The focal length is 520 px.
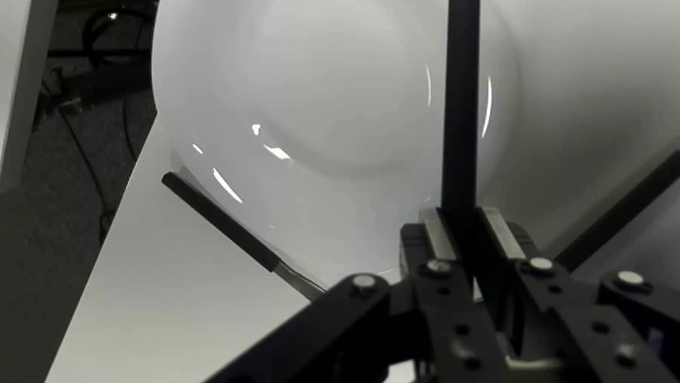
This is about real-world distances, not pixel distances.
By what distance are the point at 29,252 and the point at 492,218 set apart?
2.14 metres

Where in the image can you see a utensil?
(222, 224)

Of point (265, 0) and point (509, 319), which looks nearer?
point (509, 319)

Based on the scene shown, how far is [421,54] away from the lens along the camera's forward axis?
0.931ft

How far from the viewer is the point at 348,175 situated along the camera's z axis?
0.34 m

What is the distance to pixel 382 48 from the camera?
294 mm

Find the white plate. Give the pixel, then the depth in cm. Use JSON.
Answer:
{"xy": [339, 88], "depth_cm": 31.7}

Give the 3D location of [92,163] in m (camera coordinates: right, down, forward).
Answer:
(-0.742, -0.084, 1.590)

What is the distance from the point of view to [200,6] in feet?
1.01

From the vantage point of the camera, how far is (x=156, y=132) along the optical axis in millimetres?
407

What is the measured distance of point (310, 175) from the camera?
0.35 meters

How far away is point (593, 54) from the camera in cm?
24.9

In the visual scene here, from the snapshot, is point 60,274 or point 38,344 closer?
point 60,274

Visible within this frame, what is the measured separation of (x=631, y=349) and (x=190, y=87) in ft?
1.00

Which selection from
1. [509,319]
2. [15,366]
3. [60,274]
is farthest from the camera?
[15,366]

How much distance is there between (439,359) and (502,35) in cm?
21.8

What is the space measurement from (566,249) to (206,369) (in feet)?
1.20

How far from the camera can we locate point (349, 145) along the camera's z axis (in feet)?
1.08

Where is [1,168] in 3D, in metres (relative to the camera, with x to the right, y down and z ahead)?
(-0.311, -0.021, 0.489)
